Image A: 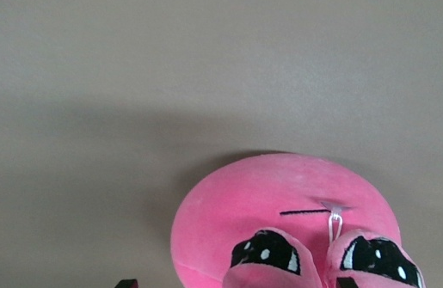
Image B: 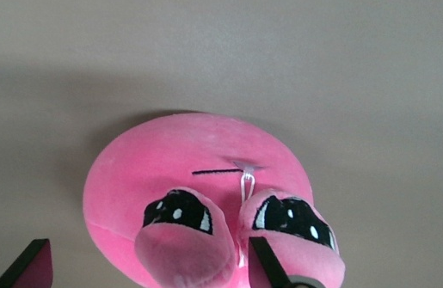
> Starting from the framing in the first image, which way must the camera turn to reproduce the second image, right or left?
Right
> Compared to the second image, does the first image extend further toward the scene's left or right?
Left
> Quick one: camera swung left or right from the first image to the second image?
Right
